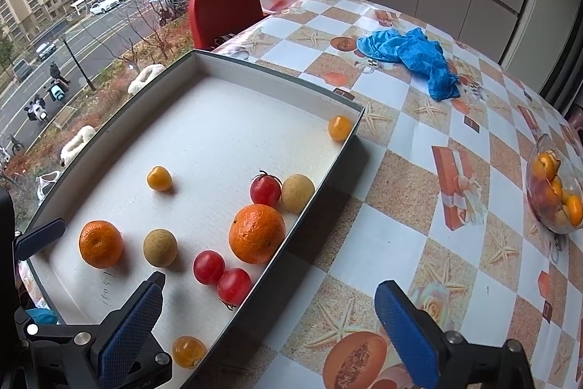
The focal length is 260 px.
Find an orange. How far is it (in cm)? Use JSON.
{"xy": [256, 234], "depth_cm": 15.0}
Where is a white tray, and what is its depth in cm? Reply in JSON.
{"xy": [217, 119], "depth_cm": 23.6}
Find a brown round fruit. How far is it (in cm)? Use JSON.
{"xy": [160, 245], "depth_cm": 16.3}
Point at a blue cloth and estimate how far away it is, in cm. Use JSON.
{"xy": [419, 54], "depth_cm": 24.5}
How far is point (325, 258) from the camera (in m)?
0.179
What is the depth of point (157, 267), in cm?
16.8
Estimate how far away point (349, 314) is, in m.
0.160
